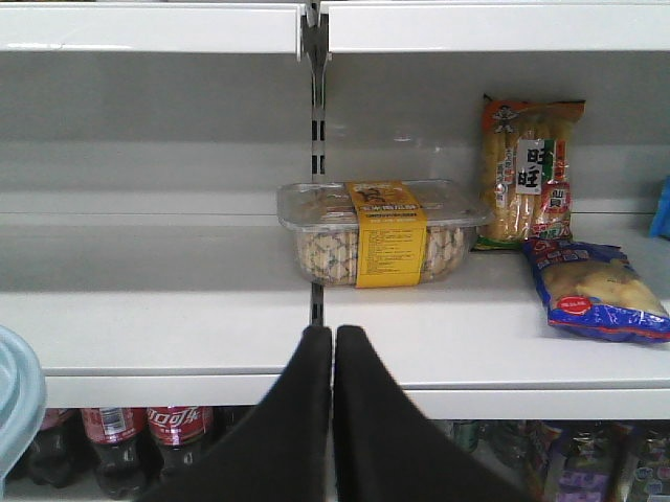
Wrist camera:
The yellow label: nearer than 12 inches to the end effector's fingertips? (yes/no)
No.
